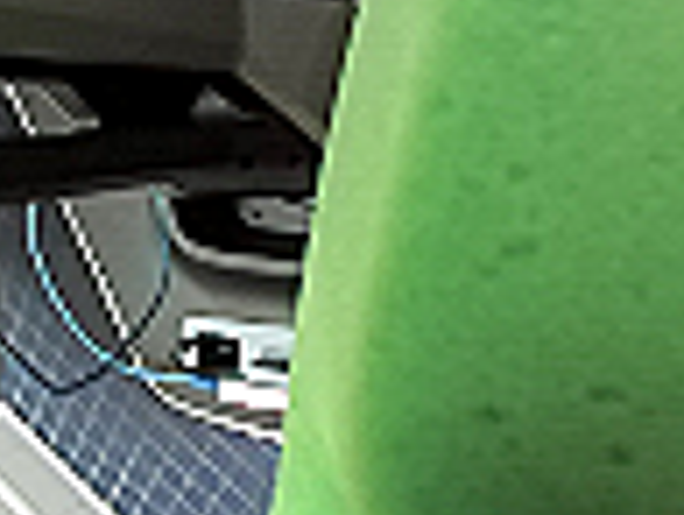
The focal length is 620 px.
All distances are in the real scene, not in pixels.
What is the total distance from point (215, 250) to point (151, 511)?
76.9 centimetres

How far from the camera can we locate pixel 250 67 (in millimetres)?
255

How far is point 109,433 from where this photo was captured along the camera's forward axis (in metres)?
1.042

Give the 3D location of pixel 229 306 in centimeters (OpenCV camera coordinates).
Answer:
(-8.6, 3.8, 46.9)

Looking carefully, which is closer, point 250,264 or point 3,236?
point 250,264

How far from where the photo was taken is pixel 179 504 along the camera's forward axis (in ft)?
3.268

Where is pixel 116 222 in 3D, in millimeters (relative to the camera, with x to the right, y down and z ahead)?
(-187, -29, 512)

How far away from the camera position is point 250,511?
0.933 metres

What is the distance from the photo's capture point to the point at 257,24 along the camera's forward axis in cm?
25.2

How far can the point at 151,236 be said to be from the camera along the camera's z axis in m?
0.498

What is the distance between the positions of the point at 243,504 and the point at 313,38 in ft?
2.722

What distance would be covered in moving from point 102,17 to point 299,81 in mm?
101

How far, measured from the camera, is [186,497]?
3.236 ft

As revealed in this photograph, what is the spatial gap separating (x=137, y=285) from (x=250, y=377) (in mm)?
143

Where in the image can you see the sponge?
(617, 264)

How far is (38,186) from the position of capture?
0.183 meters

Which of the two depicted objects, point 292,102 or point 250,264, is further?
point 250,264

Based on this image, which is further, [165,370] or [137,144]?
[165,370]
